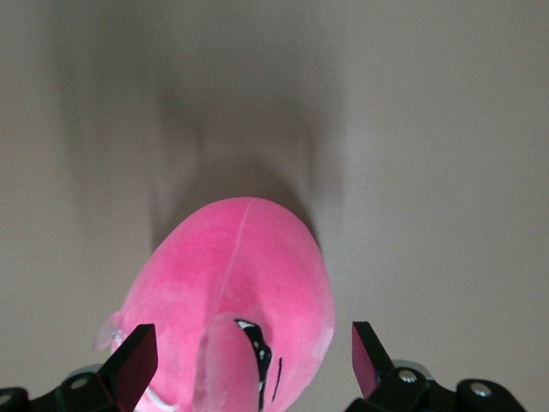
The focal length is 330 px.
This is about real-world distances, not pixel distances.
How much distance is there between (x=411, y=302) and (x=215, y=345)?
0.223 m

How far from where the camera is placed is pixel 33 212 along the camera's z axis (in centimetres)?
32.4

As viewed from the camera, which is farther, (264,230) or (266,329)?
(264,230)

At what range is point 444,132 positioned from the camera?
28.6cm

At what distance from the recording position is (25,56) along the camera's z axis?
29.9cm

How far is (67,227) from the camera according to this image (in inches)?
12.77

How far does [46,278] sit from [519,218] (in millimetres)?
458

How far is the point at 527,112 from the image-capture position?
0.279 metres

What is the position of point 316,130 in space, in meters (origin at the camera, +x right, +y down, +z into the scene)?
(0.035, -0.068, 0.293)

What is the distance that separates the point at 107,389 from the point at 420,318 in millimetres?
288

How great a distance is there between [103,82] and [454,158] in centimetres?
32.1

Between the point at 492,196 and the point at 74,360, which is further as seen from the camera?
the point at 74,360

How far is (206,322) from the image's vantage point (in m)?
0.179

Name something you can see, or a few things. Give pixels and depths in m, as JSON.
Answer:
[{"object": "toy", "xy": [241, 275], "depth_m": 0.196}]

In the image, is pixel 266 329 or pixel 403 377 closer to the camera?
pixel 403 377

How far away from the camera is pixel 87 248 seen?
0.327 m

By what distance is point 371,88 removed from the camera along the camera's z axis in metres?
0.284

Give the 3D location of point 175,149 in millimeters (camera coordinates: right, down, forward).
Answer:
(-93, -53, 304)
